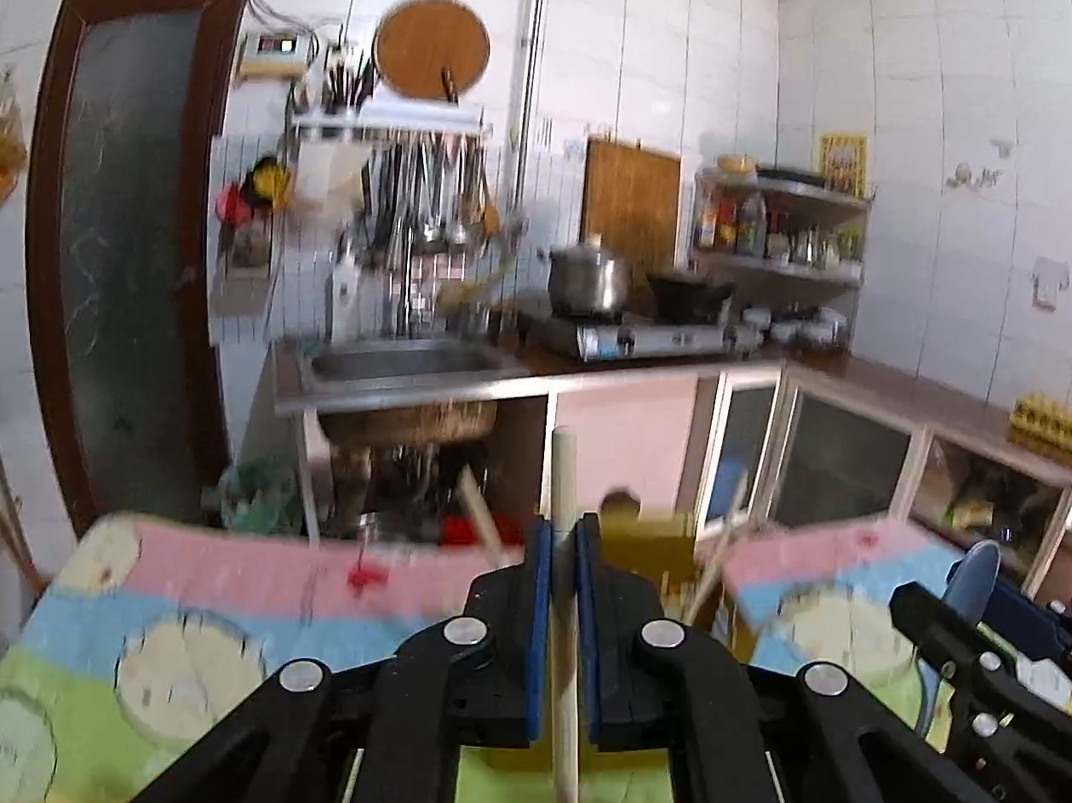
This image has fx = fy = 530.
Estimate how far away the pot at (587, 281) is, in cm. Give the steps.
Physical size ≈ 22.9 cm
Opposite edges: (548, 276), (630, 276)
Size in the image = 630 - 548 = 82 px
Depth = focal length · physical size / size in the image = 530 · 22.9 / 82 = 148.0 cm
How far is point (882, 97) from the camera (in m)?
1.63
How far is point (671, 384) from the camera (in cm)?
149.5
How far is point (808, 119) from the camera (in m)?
1.98
